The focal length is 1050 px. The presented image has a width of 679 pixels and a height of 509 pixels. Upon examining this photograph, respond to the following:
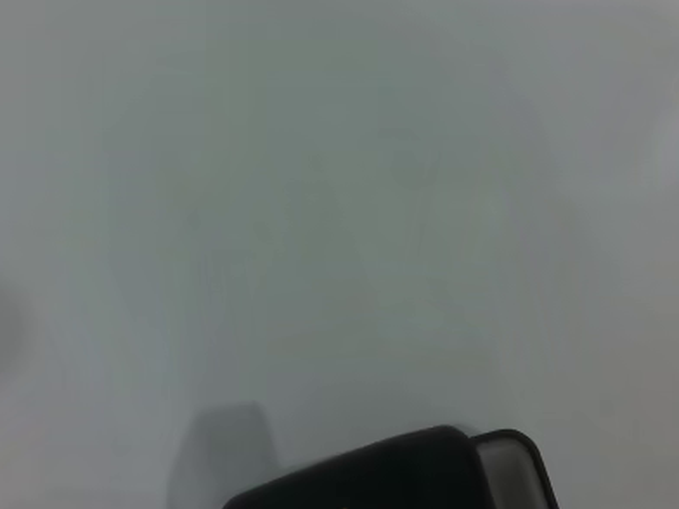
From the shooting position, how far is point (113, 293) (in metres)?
0.258

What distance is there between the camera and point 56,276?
25.6 centimetres

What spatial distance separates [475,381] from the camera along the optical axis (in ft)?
0.896

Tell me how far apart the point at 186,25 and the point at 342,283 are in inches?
3.28

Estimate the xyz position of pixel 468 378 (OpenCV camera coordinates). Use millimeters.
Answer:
(33, 32, 273)

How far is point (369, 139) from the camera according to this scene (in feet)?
0.945

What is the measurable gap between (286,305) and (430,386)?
0.136ft

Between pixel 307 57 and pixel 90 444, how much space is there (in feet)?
0.394

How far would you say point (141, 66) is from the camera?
279mm

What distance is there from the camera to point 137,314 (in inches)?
10.15

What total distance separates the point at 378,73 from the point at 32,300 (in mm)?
114

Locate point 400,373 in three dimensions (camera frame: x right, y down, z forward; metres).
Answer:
(0.015, 0.030, 0.269)

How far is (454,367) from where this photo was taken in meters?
0.273

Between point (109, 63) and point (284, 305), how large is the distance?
80mm

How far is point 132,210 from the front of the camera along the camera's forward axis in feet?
0.873

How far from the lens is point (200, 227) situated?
0.882 feet

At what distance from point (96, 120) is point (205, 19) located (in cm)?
4.3

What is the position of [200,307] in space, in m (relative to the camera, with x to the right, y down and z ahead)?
(-0.035, 0.013, 0.262)
